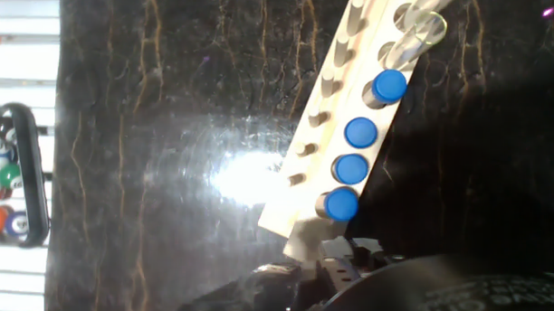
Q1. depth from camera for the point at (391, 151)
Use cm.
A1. around 37.0 cm

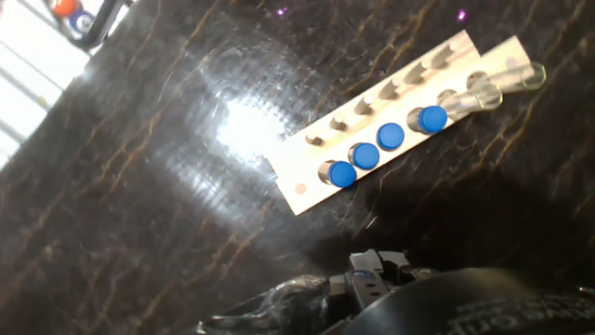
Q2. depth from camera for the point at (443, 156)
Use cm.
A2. around 44.0 cm

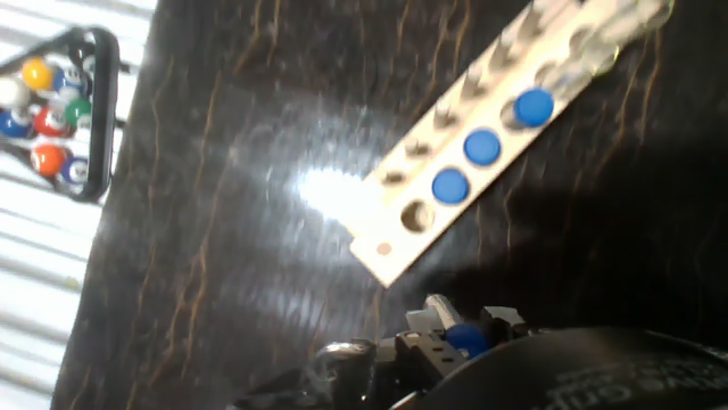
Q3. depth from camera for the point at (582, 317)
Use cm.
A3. around 39.6 cm

